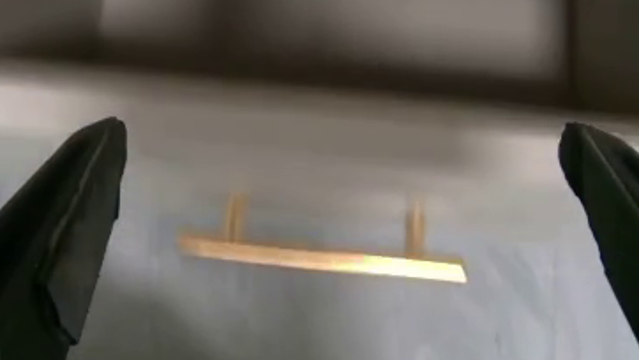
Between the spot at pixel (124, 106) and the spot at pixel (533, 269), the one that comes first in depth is the spot at pixel (124, 106).
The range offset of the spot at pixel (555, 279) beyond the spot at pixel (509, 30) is 341 millimetres.
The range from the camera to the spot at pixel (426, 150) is 219 millimetres.
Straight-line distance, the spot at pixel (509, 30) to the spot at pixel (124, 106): 285 millimetres.
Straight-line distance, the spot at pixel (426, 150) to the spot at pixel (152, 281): 567 millimetres.
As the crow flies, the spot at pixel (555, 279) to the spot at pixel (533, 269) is 29 millimetres.
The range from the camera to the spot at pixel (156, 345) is 706 millimetres.
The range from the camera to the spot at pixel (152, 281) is 711 millimetres.
